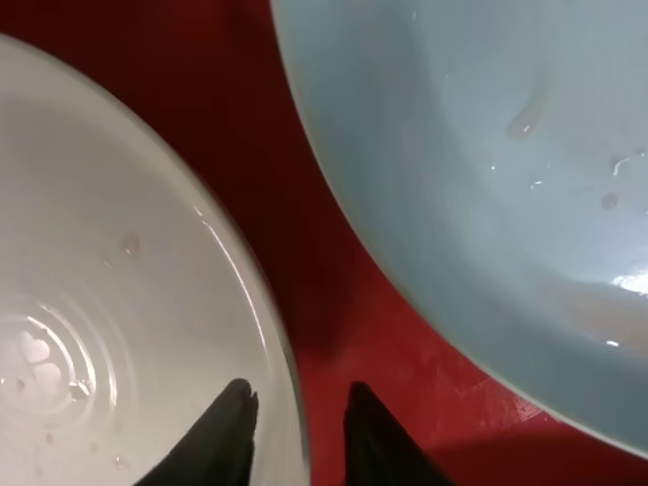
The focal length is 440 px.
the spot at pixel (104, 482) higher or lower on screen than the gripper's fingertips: lower
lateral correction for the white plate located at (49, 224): left
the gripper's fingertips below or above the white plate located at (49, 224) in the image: below
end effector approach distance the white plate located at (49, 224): 1.6in
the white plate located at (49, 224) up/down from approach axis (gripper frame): 1.0in up
